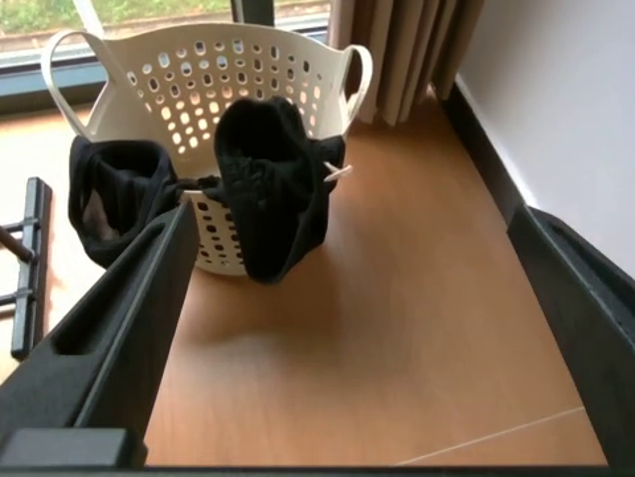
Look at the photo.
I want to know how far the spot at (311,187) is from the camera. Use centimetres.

The camera is 52.4 centimetres from the spot at (311,187).

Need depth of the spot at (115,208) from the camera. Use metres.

It's 0.589 metres away.

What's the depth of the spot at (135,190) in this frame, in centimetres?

Maybe 56.0 centimetres.

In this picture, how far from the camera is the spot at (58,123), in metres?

About 1.079 metres.

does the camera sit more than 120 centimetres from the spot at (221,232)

Nope

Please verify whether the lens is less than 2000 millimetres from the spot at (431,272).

Yep

